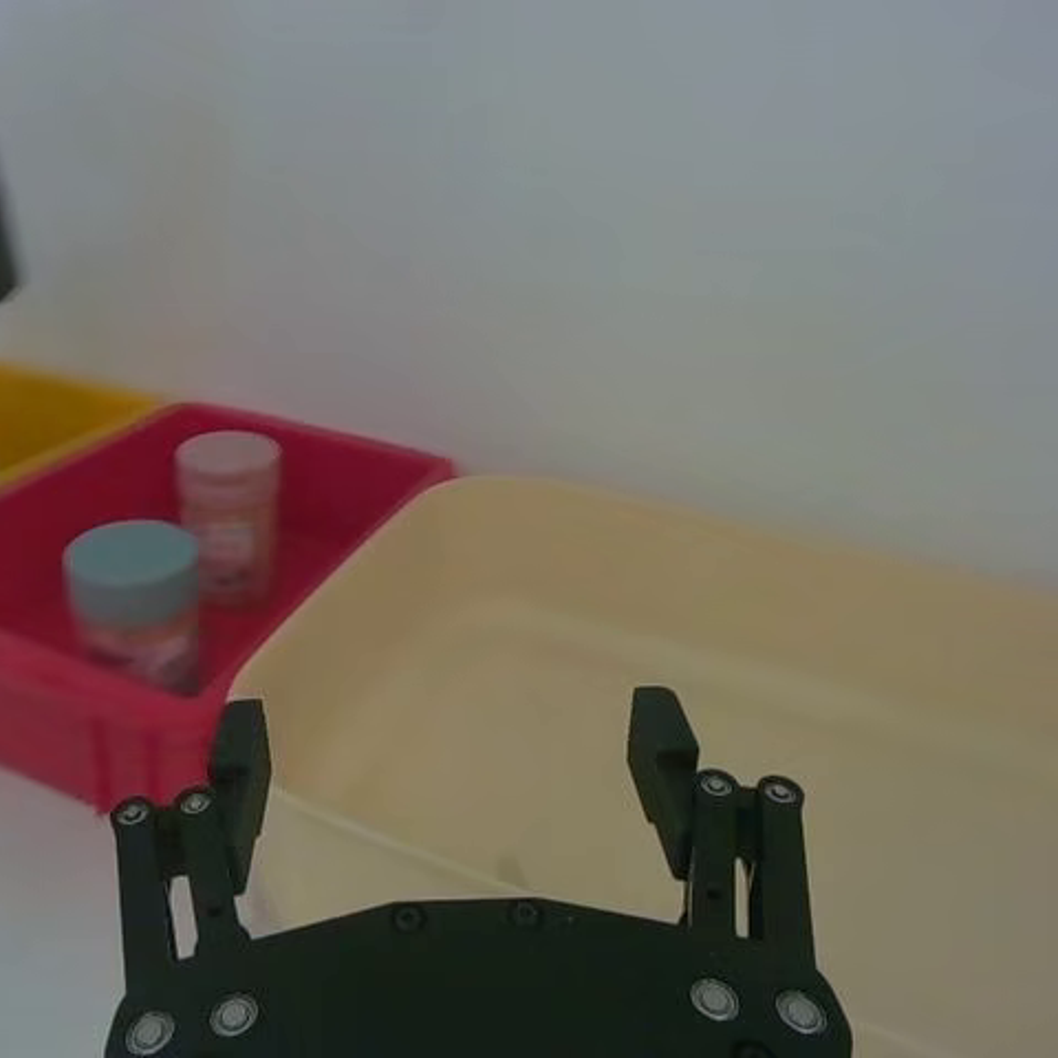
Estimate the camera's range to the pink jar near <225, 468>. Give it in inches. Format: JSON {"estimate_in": 16.2}
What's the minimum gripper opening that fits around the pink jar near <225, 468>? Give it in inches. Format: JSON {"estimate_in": 1.8}
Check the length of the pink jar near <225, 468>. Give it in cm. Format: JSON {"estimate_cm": 8.6}
